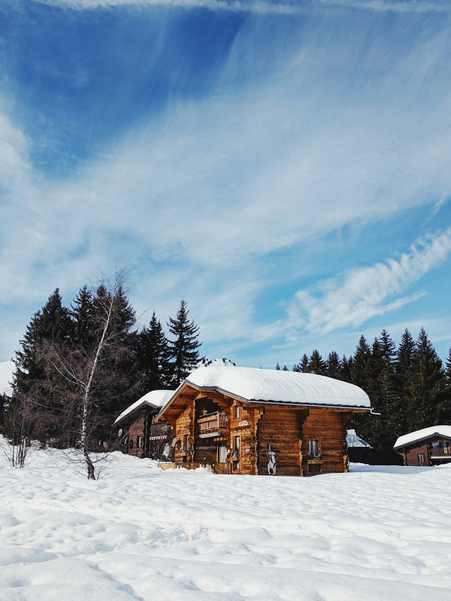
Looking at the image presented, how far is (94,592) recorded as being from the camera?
394 cm

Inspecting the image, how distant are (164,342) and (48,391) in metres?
17.9

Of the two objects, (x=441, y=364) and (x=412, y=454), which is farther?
(x=441, y=364)

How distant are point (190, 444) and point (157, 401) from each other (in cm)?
1123

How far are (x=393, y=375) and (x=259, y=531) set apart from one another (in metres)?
58.5

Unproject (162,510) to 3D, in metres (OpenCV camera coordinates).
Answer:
(-1.13, 3.81, 8.39)

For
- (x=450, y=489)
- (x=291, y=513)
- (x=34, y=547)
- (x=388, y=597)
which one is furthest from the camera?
(x=450, y=489)

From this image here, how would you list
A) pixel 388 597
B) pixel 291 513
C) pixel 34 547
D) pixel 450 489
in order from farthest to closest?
pixel 450 489 > pixel 291 513 > pixel 34 547 > pixel 388 597

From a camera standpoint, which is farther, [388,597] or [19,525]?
[19,525]

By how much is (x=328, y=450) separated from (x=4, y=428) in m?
24.7

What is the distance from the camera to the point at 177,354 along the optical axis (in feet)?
185

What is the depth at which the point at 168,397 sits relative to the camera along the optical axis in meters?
36.5

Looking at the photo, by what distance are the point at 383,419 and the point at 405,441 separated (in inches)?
388

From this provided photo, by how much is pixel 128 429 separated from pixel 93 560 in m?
39.1

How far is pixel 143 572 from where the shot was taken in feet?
15.3

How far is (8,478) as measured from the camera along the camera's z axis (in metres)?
12.7

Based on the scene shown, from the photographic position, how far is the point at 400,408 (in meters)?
57.9

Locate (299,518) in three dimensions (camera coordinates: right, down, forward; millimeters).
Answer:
(1257, 3731, 7831)

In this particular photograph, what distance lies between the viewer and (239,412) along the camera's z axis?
2273cm

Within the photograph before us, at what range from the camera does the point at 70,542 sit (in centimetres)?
607

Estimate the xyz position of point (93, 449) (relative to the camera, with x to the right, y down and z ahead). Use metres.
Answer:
(-9.20, 10.42, 32.42)

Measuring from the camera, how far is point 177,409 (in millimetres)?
28785

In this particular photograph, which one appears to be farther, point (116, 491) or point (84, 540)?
point (116, 491)
